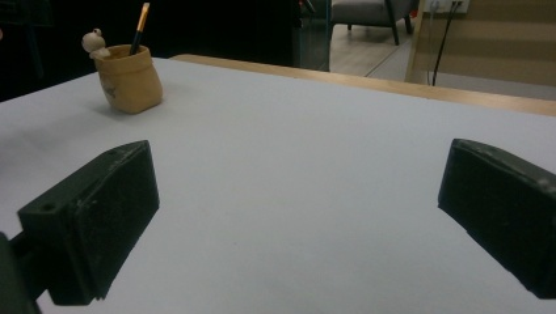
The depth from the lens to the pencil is 400 mm.
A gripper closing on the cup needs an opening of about 73 mm.
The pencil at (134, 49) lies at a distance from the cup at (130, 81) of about 58 mm.
